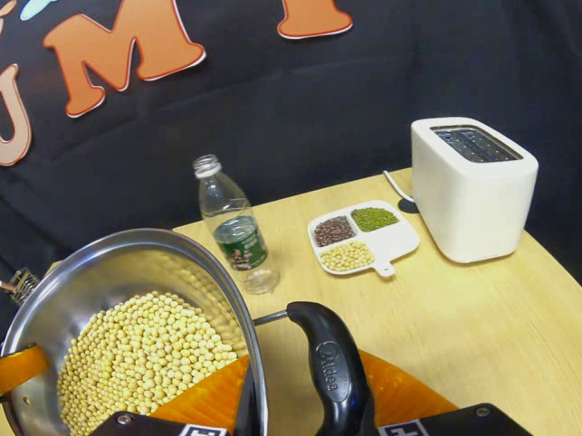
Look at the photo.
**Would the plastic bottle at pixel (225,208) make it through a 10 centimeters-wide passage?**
yes

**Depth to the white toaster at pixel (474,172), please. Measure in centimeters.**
The camera is 26.0 centimeters from the white toaster at pixel (474,172).

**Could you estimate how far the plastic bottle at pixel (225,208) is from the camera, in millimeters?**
314 millimeters.

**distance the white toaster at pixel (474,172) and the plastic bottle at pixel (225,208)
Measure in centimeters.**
They're about 27.5 centimeters apart.

